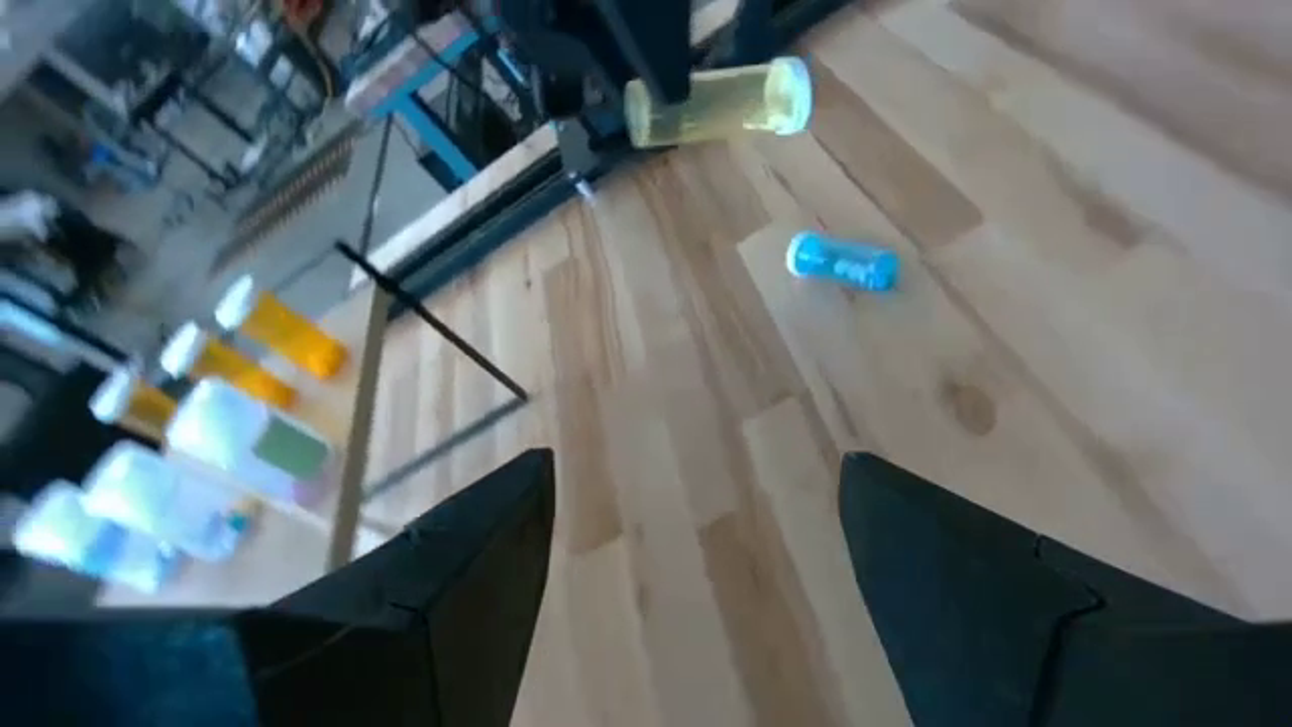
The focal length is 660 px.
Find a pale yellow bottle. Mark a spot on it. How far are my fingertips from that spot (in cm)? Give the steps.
Where the fingertips would meet: at (710, 483), depth: about 11.0 cm
Pale yellow bottle: at (756, 97), depth: about 21.6 cm
Ahead = object depth - fingertip depth = 21.6 - 11.0 = 10.6 cm
Right of the fingertips: about 2.5 cm
Down from the fingertips: about -10.9 cm
Total distance = sqrt(ahead^2 + right^2 + down^2) = sqrt(10.6^2 + 2.5^2 + (-10.9)^2) = 15.4 cm
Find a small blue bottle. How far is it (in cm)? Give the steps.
Location: (854, 263)
Opposite edges: (788, 250), (896, 272)
Span in pixels = sqrt((896 - 788)^2 + (272 - 250)^2) = 110 px
Actual span: about 6.6 cm
Distance = focal length * actual span / span in pixels = 660 * 6.6 / 110 = 39.6 cm
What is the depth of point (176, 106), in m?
4.33
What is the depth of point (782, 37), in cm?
58.6
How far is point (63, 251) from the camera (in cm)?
399.6
